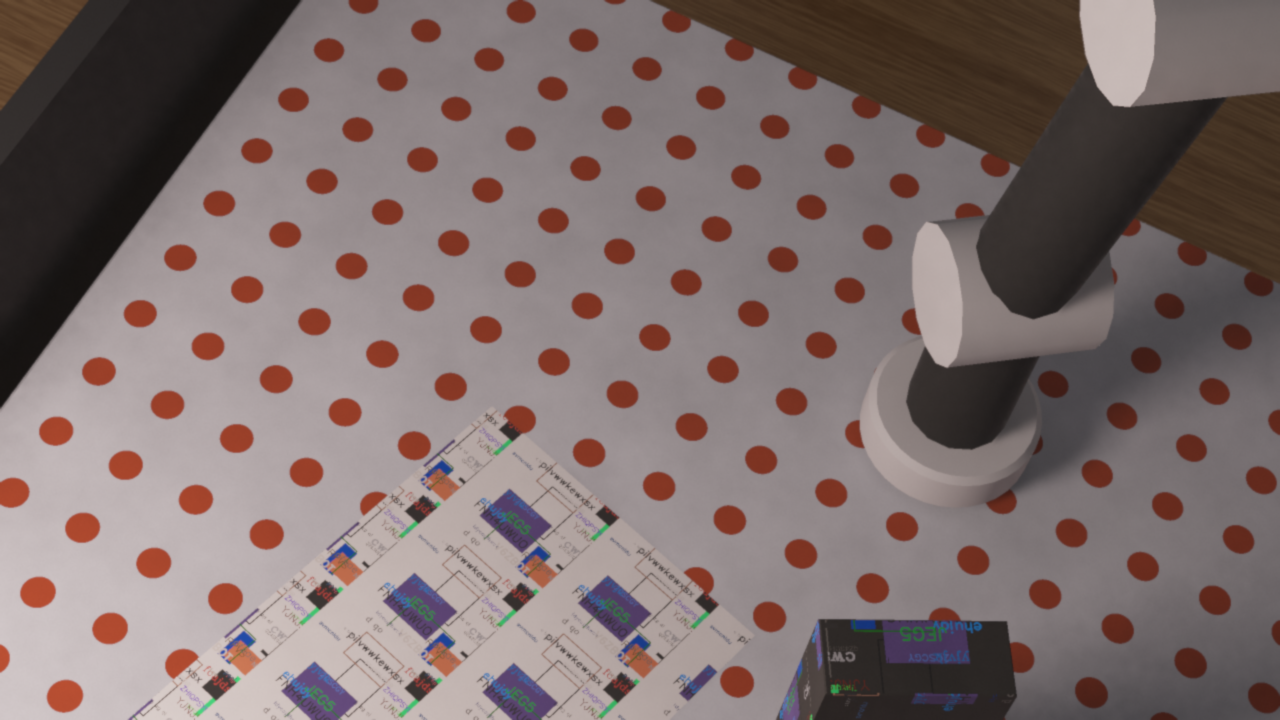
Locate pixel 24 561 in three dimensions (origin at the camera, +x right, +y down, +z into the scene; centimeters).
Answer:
(-34.5, 11.3, 141.6)

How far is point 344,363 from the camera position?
1.508m

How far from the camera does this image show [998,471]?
4.870 feet

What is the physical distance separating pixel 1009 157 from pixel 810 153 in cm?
99.9

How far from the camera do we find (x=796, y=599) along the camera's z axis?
4.801 ft

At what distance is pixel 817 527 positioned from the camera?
58.65 inches

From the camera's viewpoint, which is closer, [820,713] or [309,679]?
[820,713]

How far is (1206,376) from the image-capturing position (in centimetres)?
158.0

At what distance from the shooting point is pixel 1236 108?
2.662 m

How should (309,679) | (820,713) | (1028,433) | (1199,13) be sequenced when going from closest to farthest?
1. (1199,13)
2. (820,713)
3. (309,679)
4. (1028,433)

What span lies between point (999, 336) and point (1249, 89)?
281mm

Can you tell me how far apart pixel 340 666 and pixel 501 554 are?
116 mm

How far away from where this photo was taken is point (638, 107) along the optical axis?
1635 mm

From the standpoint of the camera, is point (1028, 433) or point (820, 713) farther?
point (1028, 433)

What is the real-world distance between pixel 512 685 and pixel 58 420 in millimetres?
308

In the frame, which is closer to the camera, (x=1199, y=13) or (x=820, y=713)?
(x=1199, y=13)

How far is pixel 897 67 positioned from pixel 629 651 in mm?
1320

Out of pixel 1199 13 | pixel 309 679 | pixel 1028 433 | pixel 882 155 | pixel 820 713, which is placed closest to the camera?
pixel 1199 13

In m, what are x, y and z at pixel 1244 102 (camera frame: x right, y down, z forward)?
(0.639, -0.272, 2.668)

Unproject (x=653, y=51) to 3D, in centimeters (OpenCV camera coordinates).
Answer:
(0.9, -20.3, 166.0)

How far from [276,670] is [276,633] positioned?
0.023m

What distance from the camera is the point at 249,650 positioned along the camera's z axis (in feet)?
4.609

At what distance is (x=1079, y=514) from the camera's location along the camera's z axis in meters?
1.516
